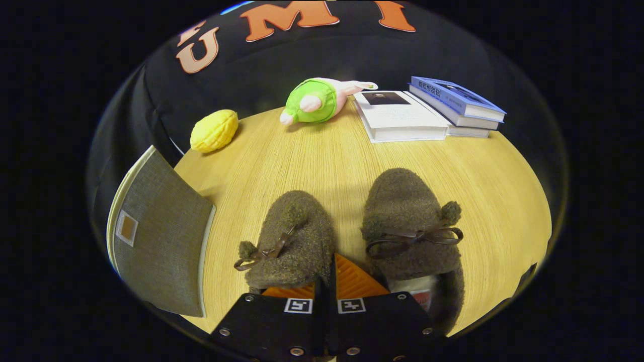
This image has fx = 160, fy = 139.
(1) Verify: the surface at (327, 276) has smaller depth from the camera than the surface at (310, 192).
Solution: yes
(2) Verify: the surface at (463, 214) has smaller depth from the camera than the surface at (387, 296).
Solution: no
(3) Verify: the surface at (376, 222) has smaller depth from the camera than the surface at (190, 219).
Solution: yes
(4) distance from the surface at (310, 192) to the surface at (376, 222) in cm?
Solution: approximately 13.3 centimetres
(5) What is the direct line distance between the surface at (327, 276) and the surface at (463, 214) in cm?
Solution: approximately 19.8 centimetres
